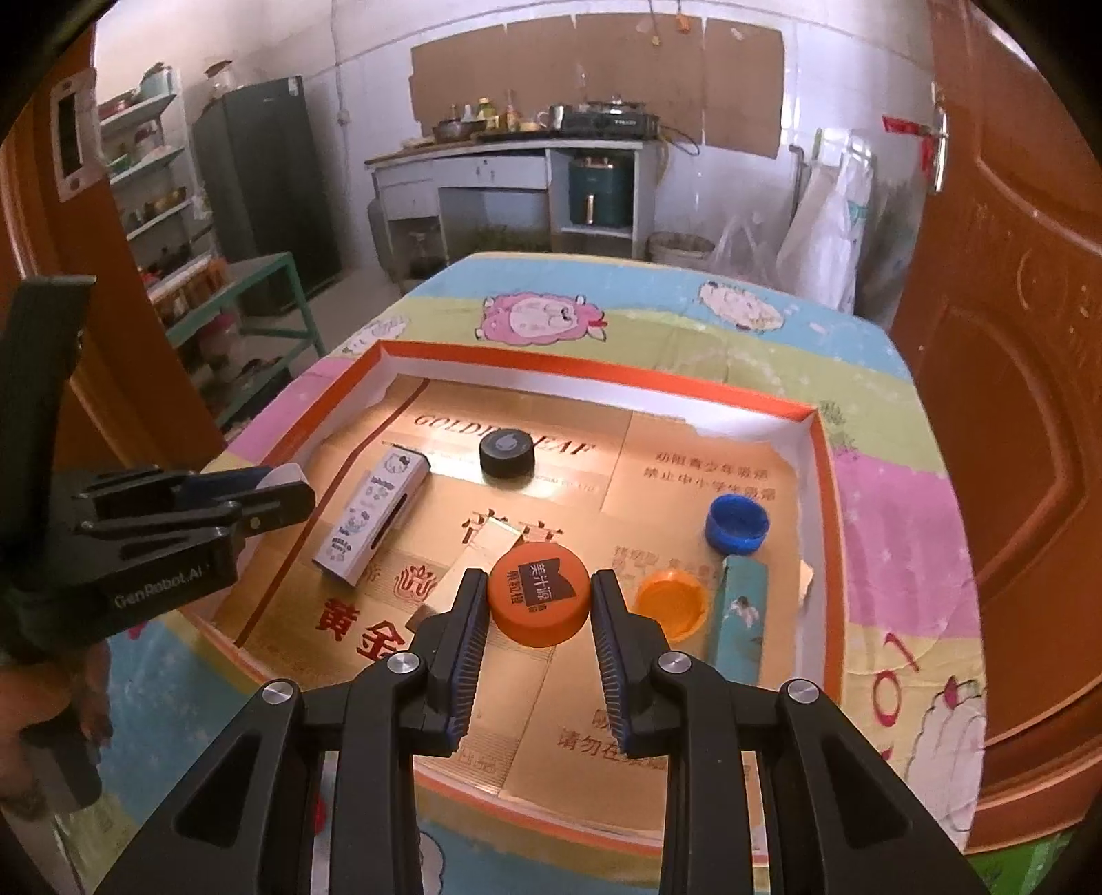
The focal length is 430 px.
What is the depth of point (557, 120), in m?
1.39
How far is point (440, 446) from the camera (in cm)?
24.4
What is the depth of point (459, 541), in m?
0.20
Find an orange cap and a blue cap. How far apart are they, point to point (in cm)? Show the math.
Orange cap: at (537, 591), depth ≈ 11.4 cm
Blue cap: at (736, 527), depth ≈ 17.7 cm
Difference in the image plane ≈ 8.9 cm
Depth difference = 17.7 - 11.4 = 6.3 cm
Distance = √(difference in the image plane² + depth difference²) = √(8.9² + 6.3²) = 10.9 cm
